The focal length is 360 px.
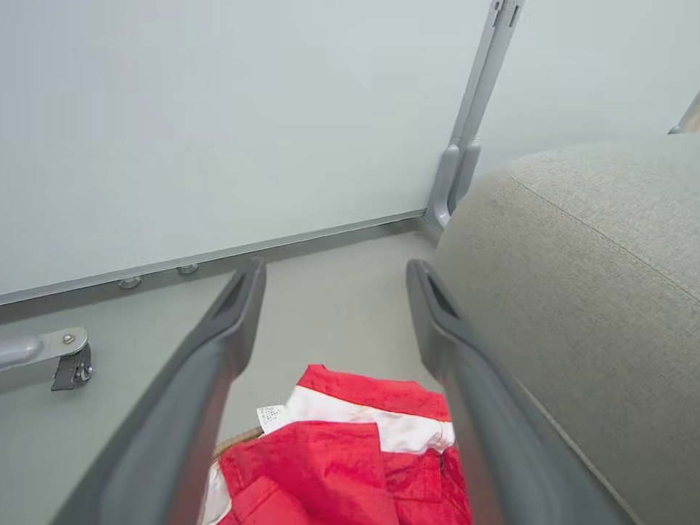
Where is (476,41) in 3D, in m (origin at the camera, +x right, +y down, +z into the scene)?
(0.235, -0.409, 0.649)

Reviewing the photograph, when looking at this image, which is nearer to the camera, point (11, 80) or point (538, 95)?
point (11, 80)

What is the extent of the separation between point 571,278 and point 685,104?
127.9 centimetres

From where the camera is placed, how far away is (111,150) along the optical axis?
46.5 centimetres

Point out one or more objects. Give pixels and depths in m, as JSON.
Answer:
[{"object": "clothing", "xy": [354, 453], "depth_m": 0.318}]

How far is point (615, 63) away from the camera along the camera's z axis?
87.1 centimetres

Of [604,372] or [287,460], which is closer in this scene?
[287,460]

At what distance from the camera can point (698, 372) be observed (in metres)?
0.320

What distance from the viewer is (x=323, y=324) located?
2.177ft

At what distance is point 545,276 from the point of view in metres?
0.425

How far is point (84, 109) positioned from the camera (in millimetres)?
418

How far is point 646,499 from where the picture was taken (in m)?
0.369

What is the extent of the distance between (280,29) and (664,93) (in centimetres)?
122.1

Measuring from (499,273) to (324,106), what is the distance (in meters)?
0.379

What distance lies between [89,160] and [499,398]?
22.63 inches

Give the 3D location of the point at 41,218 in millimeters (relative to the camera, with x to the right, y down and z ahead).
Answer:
(-445, -63, 472)

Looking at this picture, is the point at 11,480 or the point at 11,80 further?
the point at 11,480

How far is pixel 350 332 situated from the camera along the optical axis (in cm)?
65.9
